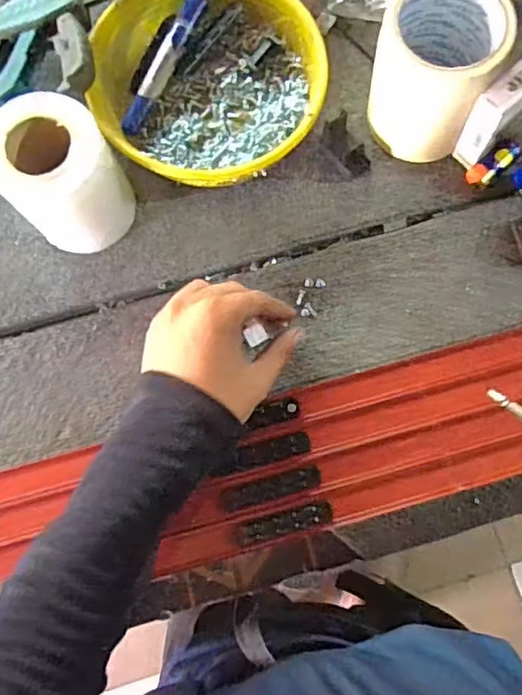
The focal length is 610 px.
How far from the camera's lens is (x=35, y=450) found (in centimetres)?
51.0

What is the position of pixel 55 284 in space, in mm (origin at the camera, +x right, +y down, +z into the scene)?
(-175, -54, 532)

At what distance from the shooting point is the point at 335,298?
1.693ft

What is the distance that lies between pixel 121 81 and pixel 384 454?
1.289ft

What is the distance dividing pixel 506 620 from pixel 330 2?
1389mm

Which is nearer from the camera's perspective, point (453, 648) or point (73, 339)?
point (453, 648)

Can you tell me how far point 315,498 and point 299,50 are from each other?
1.237ft

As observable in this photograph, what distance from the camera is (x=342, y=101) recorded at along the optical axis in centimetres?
55.2

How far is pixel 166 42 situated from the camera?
526 mm

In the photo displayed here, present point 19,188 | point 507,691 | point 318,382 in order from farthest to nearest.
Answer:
point 318,382, point 19,188, point 507,691

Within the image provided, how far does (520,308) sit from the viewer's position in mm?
504

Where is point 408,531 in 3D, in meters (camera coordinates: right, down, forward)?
(0.120, 0.149, 0.484)

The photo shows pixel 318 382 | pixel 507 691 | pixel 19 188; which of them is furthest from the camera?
pixel 318 382

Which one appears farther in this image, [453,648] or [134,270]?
[134,270]

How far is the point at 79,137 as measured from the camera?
450 mm

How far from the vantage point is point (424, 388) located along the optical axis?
19.57 inches

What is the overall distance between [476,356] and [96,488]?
312mm

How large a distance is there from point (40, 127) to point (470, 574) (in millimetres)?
1377

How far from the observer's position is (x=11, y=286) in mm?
534

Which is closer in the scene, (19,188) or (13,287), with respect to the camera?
(19,188)

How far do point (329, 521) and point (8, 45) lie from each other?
0.461 m

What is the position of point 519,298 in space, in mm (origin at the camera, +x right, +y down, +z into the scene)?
(221, -42, 505)

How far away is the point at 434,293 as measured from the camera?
514mm
